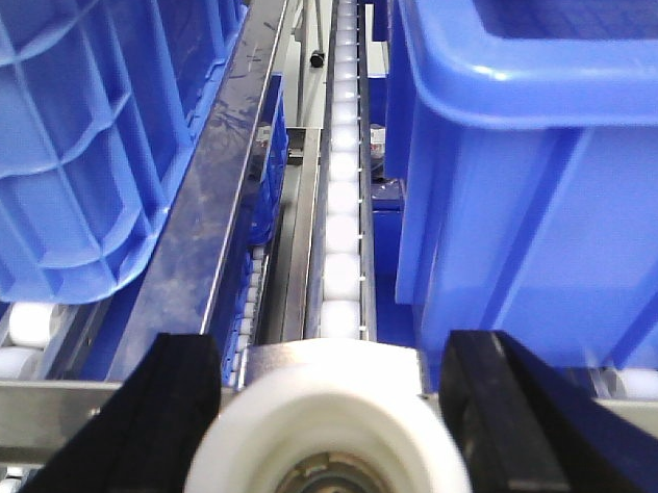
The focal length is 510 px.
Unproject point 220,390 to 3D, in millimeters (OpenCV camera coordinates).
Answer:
(-23, 31, 110)

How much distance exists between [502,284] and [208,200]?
17.5cm

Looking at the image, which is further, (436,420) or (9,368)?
(9,368)

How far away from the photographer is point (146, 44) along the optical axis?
284 millimetres

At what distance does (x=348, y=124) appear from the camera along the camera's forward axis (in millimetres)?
382

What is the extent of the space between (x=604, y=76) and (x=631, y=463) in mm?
84

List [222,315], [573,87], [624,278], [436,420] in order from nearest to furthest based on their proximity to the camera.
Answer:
[436,420] < [573,87] < [624,278] < [222,315]

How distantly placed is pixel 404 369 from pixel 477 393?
138 mm

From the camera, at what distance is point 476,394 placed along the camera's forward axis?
89 millimetres

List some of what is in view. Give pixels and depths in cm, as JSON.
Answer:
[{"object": "tilted crate", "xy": [91, 153], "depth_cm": 24.0}, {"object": "smooth-walled bin", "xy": [516, 153], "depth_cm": 15.5}, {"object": "white disc", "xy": [329, 435], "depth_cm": 9.6}, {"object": "roller lane", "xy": [342, 205], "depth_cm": 32.1}]

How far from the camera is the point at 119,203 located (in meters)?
0.27

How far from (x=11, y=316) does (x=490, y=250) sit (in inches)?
10.24

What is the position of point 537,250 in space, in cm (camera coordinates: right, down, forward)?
(7.4, 0.1, 18.2)

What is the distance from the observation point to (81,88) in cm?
22.5

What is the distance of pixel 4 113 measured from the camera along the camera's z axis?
7.88 inches

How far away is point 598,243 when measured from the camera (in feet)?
0.60

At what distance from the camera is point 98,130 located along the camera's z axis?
236 millimetres

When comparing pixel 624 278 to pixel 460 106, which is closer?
pixel 460 106
